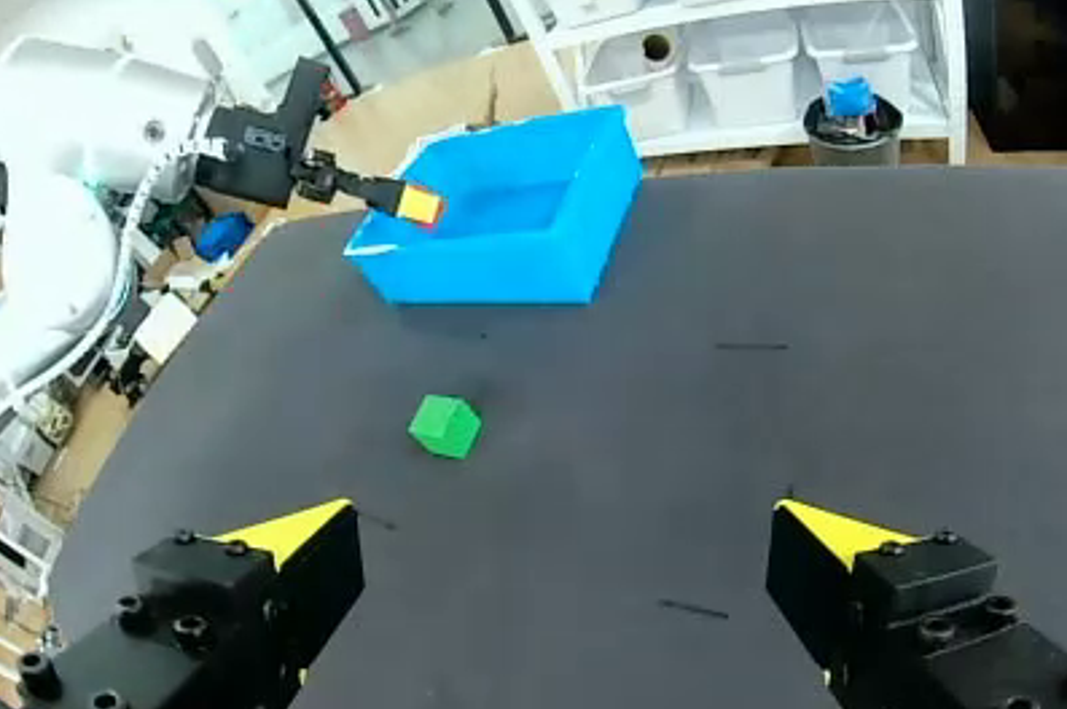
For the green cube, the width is 42 millimeters.
